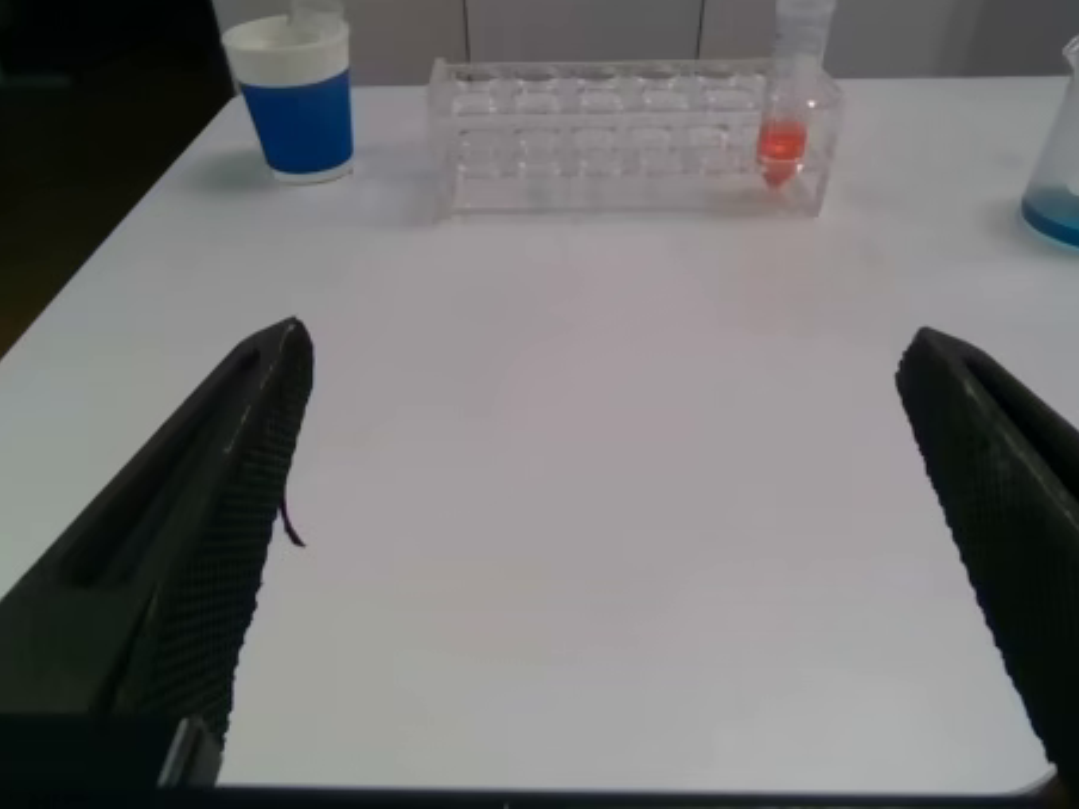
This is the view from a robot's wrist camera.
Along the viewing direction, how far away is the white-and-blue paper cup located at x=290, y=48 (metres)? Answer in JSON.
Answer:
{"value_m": 0.457}
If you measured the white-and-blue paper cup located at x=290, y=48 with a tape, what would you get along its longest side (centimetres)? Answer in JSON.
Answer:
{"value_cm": 10.9}
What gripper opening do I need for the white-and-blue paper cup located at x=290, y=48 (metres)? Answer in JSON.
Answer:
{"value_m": 0.065}
